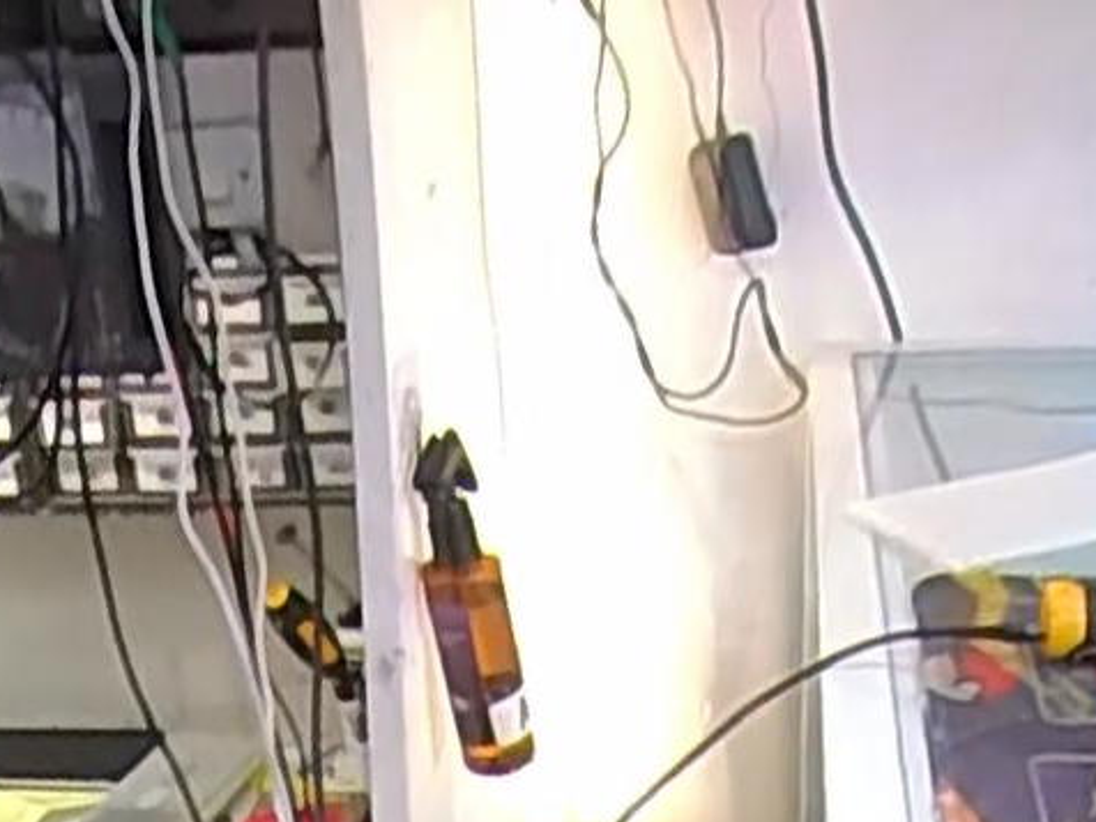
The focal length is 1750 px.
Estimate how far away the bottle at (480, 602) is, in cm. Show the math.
Edges: (428, 436), (507, 774)
True size ≈ 16.6 cm
Apparent size = √((507 − 428)² + (774 − 436)²) = 347 px
Distance = focal length × true size / apparent size = 1750 × 16.6 / 347 = 83.7 cm
